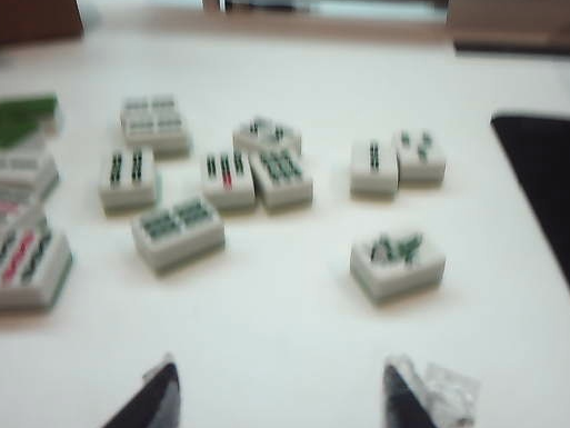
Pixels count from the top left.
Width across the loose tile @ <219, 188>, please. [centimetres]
About 3.1 centimetres.

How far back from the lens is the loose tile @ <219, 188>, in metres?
Close to 0.316 metres.

